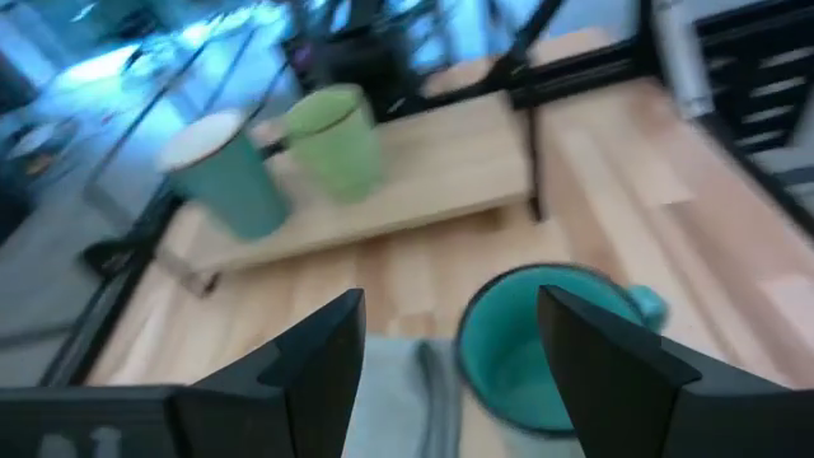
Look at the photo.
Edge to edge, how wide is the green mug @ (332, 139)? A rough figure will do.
roughly 9cm

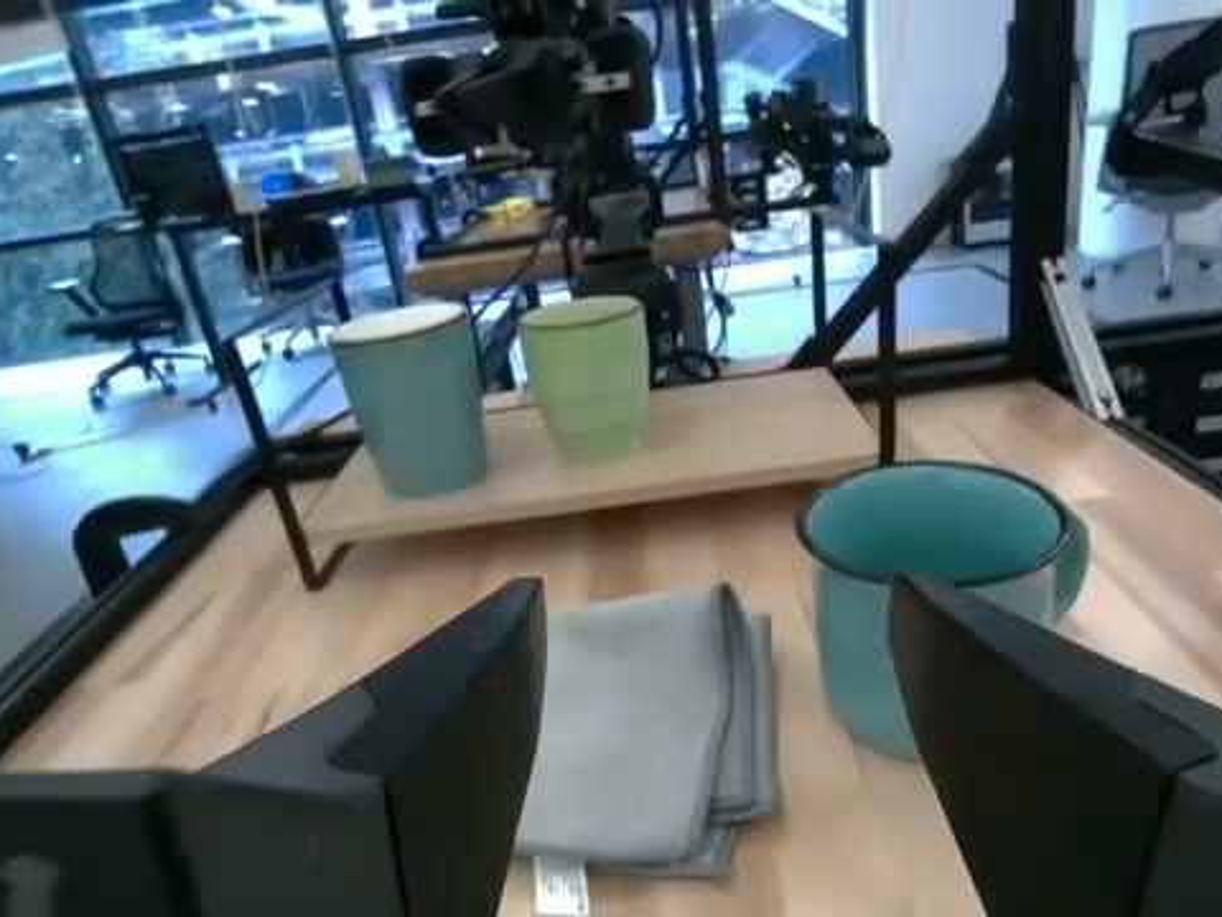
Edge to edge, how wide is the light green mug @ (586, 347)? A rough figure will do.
roughly 8cm

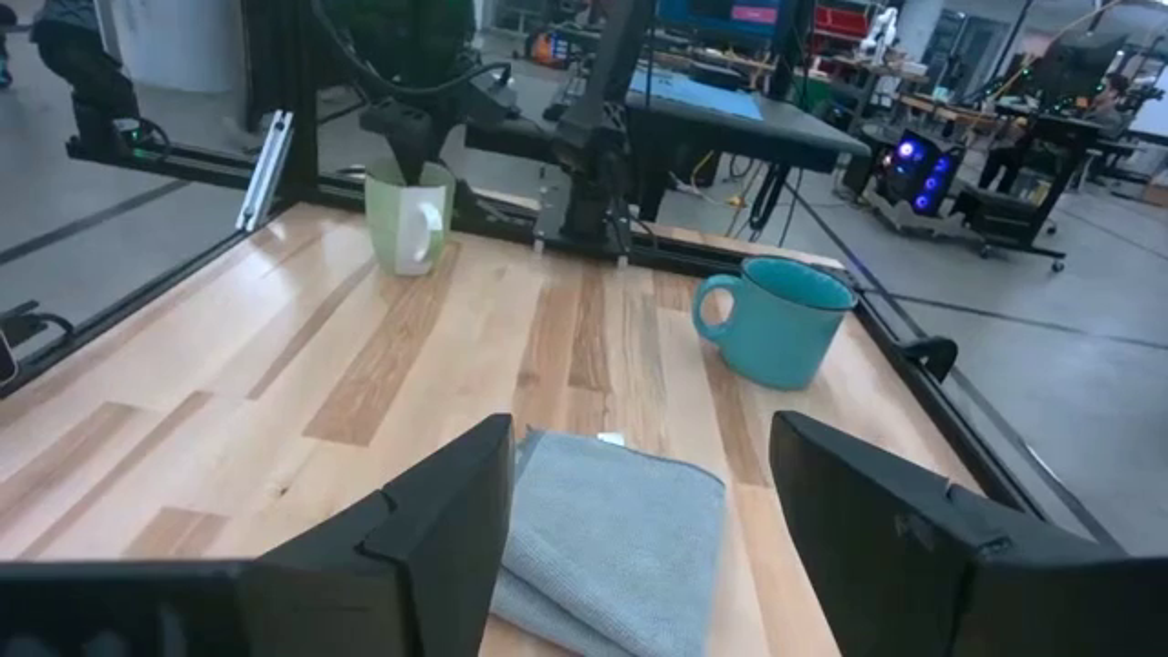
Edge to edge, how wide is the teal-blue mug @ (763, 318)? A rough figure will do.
roughly 13cm

